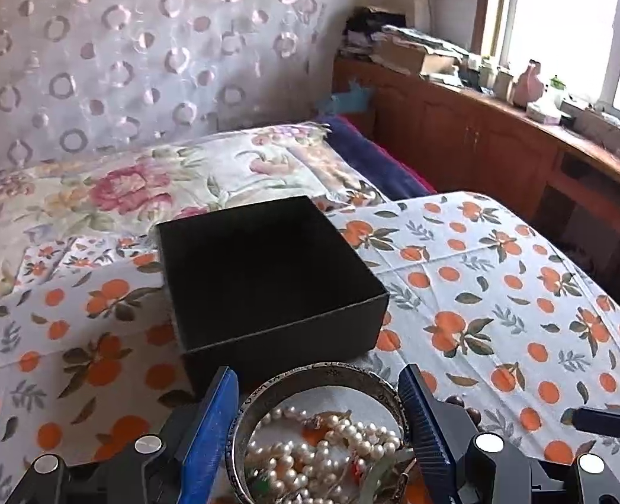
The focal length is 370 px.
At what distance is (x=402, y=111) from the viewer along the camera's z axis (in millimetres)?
1706

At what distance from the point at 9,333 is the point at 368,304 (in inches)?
11.57

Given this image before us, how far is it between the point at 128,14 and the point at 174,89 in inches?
20.42

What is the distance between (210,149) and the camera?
1.201m

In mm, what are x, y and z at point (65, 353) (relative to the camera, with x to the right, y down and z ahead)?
(-186, 72, 223)

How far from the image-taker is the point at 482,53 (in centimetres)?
159.1

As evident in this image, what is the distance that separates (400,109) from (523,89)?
63.6 centimetres

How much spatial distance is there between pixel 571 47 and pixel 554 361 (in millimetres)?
1795

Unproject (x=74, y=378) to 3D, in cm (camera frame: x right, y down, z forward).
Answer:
(-16.7, 8.5, 20.7)

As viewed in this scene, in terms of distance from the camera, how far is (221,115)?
1.975 meters

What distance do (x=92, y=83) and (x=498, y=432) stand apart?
6.777 feet

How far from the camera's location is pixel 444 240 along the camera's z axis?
14.34 inches

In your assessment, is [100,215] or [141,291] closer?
[141,291]

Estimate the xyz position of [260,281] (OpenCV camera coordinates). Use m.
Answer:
(-0.040, 0.024, 0.298)

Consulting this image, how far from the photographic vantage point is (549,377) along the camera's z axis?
0.229 m

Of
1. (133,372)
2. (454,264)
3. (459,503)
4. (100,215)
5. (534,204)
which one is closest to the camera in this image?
(459,503)

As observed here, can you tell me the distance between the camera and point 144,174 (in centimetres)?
104.4

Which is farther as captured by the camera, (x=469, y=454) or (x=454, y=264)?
(x=454, y=264)

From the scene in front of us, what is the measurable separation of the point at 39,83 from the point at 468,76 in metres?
2.190

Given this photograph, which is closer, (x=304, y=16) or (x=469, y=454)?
(x=469, y=454)

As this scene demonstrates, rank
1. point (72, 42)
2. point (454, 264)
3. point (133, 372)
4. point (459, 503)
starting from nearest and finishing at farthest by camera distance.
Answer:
point (459, 503) → point (133, 372) → point (454, 264) → point (72, 42)

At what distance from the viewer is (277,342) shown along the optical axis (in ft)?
0.630

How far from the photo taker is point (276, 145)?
1.249 m
